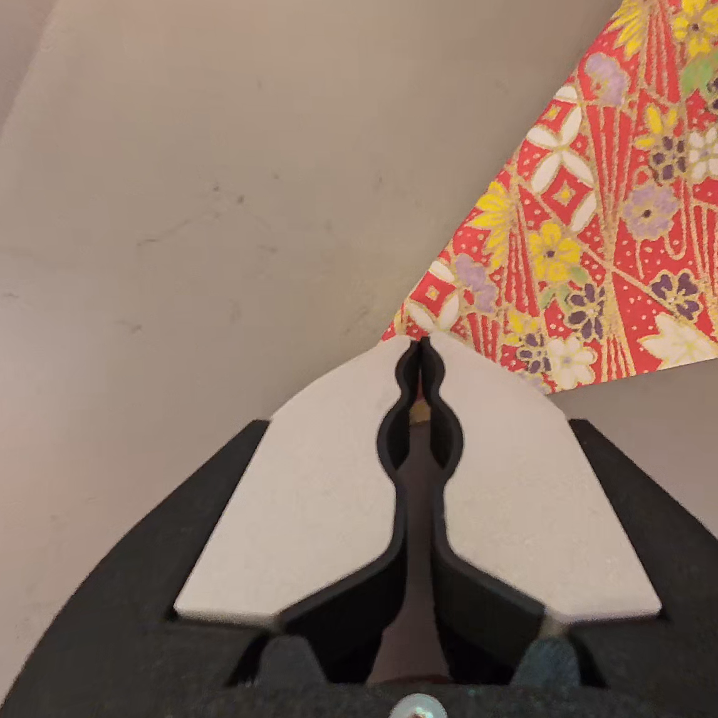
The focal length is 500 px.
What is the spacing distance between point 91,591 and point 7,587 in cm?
14.0

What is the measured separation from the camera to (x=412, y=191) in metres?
0.16

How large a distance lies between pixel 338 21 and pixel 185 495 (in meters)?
0.18

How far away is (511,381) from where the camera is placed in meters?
0.10

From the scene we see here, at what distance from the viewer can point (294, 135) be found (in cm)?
18.3

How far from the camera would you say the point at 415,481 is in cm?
14.2

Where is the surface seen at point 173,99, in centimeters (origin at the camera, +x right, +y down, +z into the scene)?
(-6.5, -9.5, 20.4)

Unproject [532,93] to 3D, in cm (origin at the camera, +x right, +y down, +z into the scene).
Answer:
(5.7, -8.3, 15.7)

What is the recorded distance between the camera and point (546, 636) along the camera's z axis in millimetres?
59

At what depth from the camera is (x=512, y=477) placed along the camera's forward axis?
79 mm

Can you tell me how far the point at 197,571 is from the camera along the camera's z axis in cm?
7.0

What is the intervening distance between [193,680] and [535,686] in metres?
0.04

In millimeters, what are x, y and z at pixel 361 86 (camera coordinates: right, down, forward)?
(4, -92, 178)

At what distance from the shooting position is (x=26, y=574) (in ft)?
0.58

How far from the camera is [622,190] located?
127 millimetres
